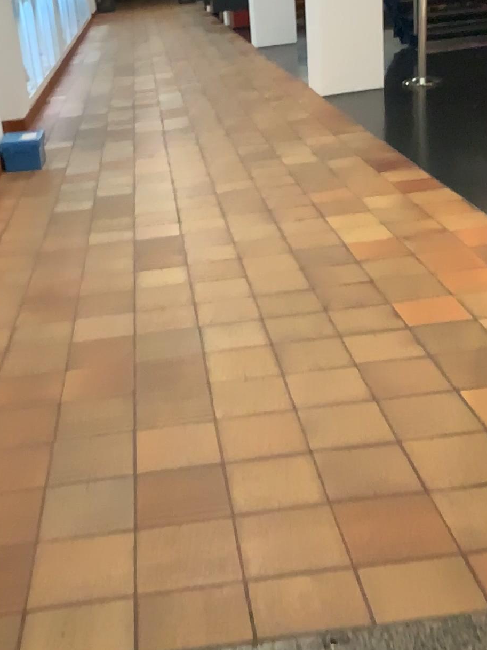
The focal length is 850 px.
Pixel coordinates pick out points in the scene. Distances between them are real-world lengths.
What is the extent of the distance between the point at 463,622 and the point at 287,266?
2205 mm

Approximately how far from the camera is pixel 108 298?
3667 millimetres

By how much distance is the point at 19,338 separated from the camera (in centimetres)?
336

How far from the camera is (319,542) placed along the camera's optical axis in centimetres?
208

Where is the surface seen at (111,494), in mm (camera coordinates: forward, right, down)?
(2333, -360, 461)

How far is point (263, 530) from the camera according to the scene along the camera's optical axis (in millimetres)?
2138

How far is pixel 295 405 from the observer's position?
2699mm

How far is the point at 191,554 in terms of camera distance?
6.80 ft

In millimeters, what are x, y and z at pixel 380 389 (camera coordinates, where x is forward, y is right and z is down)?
(2740, 431, 205)

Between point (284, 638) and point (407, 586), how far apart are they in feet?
1.01

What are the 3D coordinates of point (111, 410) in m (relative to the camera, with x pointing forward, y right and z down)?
(2.77, -0.43, 0.28)

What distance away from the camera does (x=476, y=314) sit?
318 centimetres

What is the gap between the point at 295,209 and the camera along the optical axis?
4584mm

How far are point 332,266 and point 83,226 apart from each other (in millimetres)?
1577

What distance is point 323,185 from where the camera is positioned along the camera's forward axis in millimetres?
4954
